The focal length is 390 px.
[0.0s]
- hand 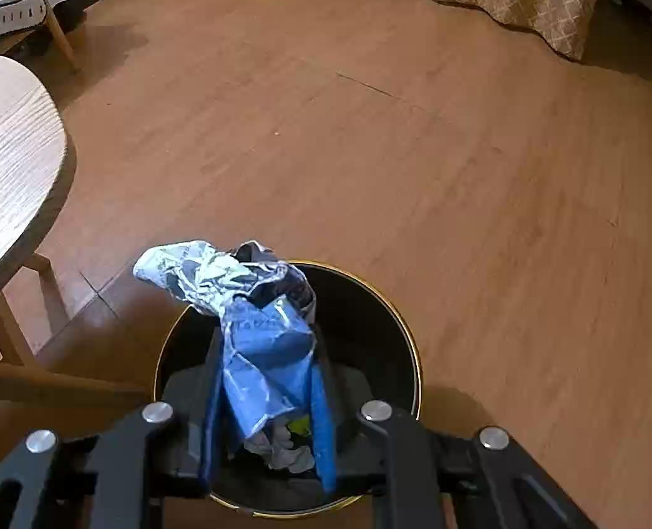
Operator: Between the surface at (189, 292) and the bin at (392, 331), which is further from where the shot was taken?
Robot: the bin at (392, 331)
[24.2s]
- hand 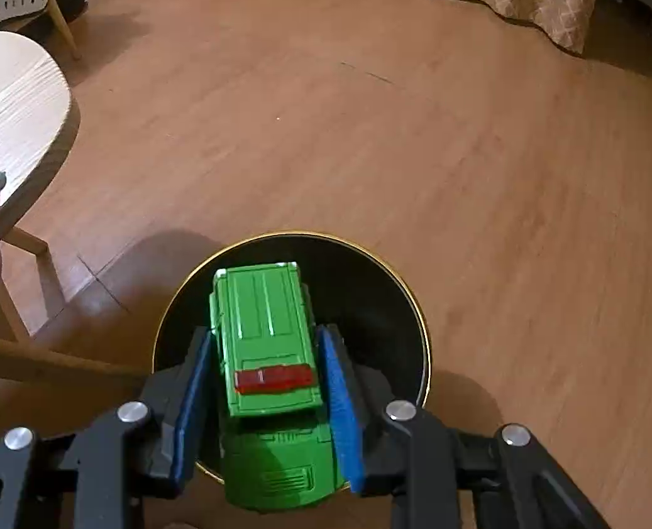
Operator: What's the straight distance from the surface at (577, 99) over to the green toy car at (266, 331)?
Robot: 1245 mm
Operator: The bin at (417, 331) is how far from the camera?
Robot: 333 mm
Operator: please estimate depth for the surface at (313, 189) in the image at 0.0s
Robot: 758 mm
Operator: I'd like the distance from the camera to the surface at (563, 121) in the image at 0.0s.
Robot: 883 mm
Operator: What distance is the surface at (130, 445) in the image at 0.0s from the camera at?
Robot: 63 mm
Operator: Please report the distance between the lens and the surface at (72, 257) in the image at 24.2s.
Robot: 652 mm
